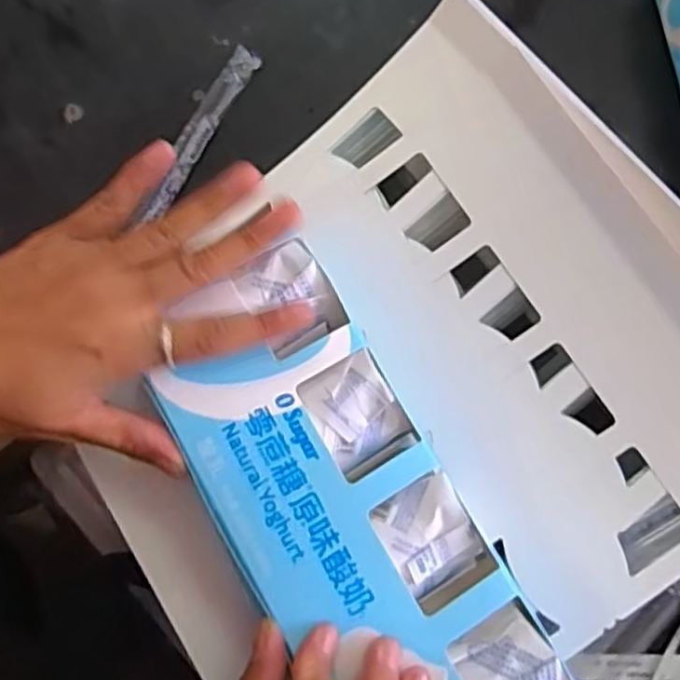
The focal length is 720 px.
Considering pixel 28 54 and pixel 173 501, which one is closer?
pixel 173 501

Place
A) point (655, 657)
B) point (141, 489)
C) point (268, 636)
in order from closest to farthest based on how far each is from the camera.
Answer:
point (268, 636) → point (141, 489) → point (655, 657)

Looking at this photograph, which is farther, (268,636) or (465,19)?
(465,19)

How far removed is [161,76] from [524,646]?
464mm

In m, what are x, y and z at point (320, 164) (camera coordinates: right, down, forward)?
(-0.010, -0.102, 0.408)

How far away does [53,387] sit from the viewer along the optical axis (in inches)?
12.62

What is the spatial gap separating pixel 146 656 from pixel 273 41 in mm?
435

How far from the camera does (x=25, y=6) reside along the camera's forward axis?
56.8 centimetres

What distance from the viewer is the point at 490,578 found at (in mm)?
318

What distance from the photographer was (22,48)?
1.875 ft

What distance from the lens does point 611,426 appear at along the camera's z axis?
361 mm

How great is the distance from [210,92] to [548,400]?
0.347m

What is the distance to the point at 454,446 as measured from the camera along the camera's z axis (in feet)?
1.252

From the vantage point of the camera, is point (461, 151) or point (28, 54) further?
point (28, 54)

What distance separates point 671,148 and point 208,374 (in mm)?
433

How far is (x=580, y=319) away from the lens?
0.365 metres

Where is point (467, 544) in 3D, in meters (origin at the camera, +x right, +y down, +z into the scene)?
(0.058, 0.090, 0.326)

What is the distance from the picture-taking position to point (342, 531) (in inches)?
12.65

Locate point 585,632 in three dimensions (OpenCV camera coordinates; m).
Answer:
(0.122, 0.143, 0.355)

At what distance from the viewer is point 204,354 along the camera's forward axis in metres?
0.330

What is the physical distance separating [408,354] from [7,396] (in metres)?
0.190

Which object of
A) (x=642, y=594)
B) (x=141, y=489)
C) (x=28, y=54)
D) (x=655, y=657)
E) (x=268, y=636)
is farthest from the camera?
(x=28, y=54)

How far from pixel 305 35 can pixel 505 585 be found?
1.394ft
